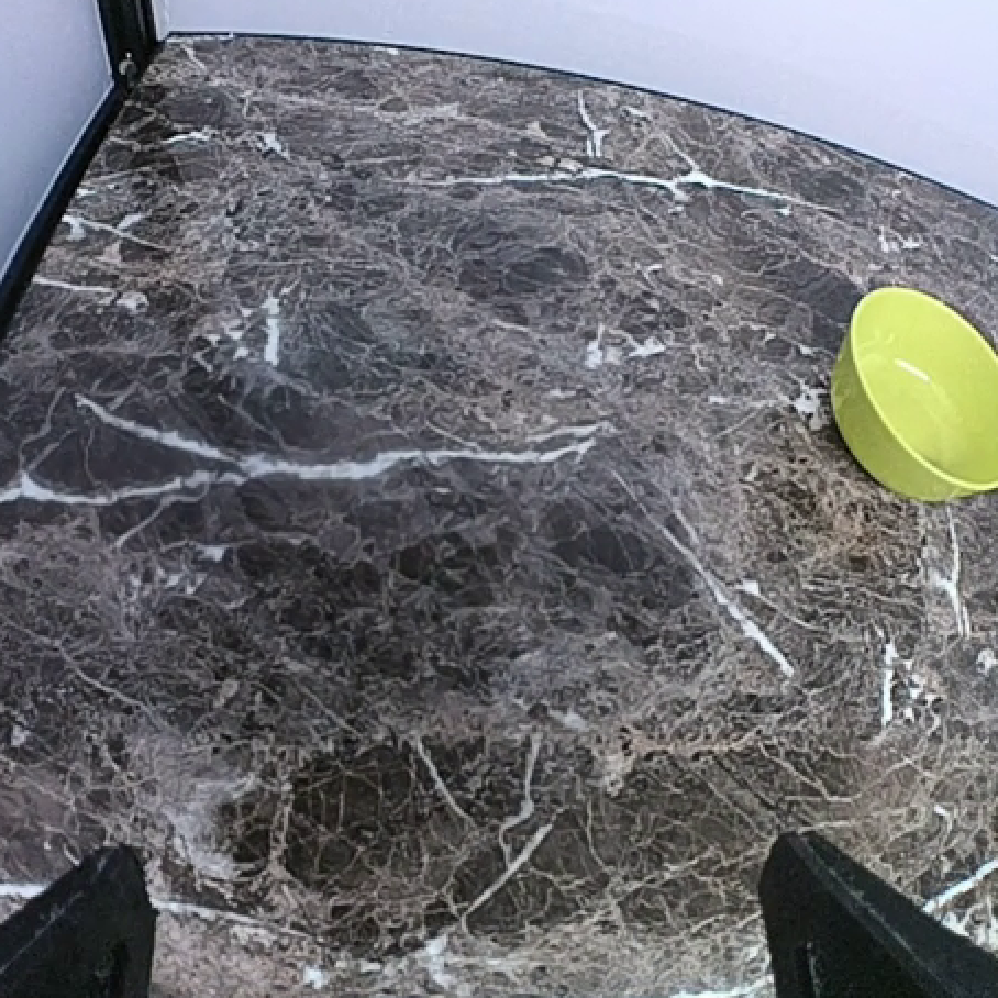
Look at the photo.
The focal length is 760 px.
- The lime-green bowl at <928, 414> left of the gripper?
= No.
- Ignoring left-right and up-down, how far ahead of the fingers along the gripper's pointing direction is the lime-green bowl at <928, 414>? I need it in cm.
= 27.1
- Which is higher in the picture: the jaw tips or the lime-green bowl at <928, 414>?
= The lime-green bowl at <928, 414>.
